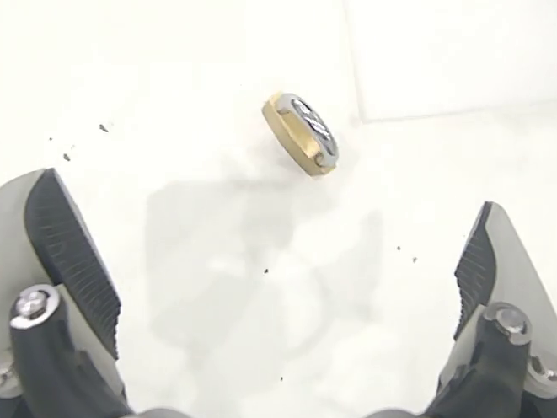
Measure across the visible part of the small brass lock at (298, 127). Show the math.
Actual span ~ 4.5 cm
Endpoints: (276, 93), (328, 172)
Apparent span = sqrt((328 - 276)**2 + (172 - 93)**2) = 95 px
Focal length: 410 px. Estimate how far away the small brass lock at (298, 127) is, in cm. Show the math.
Depth = focal length * actual span / apparent span = 410 * 4.5 / 95 = 19.4 cm
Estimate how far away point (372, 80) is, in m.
0.23
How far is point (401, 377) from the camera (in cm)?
24.3
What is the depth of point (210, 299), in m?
0.23
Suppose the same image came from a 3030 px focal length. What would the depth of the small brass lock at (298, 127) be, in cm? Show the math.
Depth = focal length * actual span / apparent span = 3030 * 4.5 / 95 = 143.5 cm
